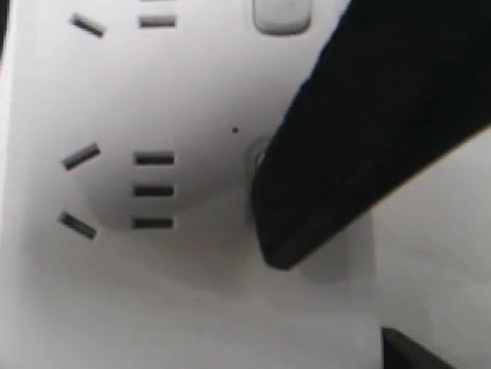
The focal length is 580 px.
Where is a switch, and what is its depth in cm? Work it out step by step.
Pixel: (281, 4)
Edges: (253, 9), (309, 9)
Span in the image = 309 - 253 = 56 px
True span ~ 1.1 cm
Distance = focal length * true span / span in the image = 580 * 1.1 / 56 = 11.4 cm
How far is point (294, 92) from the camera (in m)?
0.115
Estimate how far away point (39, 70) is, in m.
0.121
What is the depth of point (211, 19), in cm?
12.0
